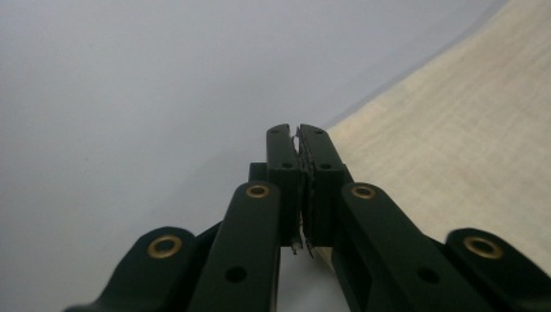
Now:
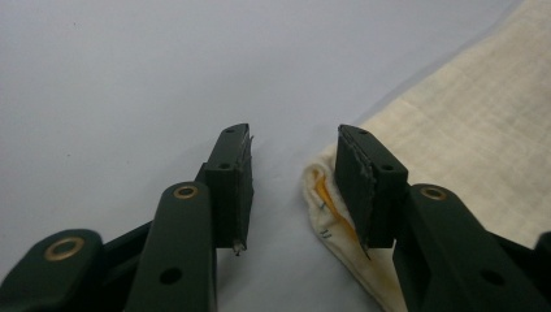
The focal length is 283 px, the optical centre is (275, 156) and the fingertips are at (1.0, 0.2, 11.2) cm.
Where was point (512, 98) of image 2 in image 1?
[477, 100]
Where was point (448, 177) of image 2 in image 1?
[411, 174]
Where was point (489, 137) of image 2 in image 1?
[452, 137]
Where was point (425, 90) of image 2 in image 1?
[395, 94]
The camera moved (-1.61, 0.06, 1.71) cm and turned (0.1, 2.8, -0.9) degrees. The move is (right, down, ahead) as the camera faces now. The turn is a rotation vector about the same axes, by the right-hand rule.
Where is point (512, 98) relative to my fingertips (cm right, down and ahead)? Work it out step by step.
In image 1: (477, 100)
Lens distortion: small
With the camera's turn undone = (477, 100) rotated by (-0.1, -2.8, 0.9) degrees = (458, 105)
Disparity in x = 458 − 512 = -54 px
Pixels from centre = 458 − 275 = 183 px
Depth = (focal length × move right − pixels from centre × move ahead) ÷ disparity = (283 × (-1.61) − 183 × 1.71) ÷ (-54) = (-455.63 − 312.93) ÷ (-54) = -768.56 ÷ (-54) = 14.2 cm
Right of the camera = (x − centre x) × depth ÷ focal length = (512 − 275) × 14.2 ÷ 283 = 11.9 cm
Down from the camera = (y − centre y) × depth ÷ focal length = (98 − 156) × 14.2 ÷ 283 = -2.9 cm
From the fingertips = (right, down, depth) − fingertips = (11.9, -2.9, 14.2) − (1.0, 0.2, 11.2) = (10.9, -3.1, 3.0) cm
Between the fingers? no
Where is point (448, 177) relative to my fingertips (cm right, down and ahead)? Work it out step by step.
In image 1: (411, 174)
Lens distortion: small
With the camera's turn undone = (411, 174) rotated by (-0.1, -2.8, 0.9) degrees = (394, 176)
Disparity in x = 394 − 448 = -54 px
Pixels from centre = 394 − 275 = 119 px
Depth = (focal length × move right − pixels from centre × move ahead) ÷ disparity = (283 × (-1.61) − 119 × 1.71) ÷ (-54) = (-455.63 − 203.49) ÷ (-54) = -659.12 ÷ (-54) = 12.2 cm
Right of the camera = (x − centre x) × depth ÷ focal length = (448 − 275) × 12.2 ÷ 283 = 7.5 cm
Down from the camera = (y − centre y) × depth ÷ focal length = (177 − 156) × 12.2 ÷ 283 = 0.9 cm
From the fingertips = (right, down, depth) − fingertips = (7.5, 0.9, 12.2) − (1.0, 0.2, 11.2) = (6.5, 0.7, 1.0) cm
Between the fingers? no
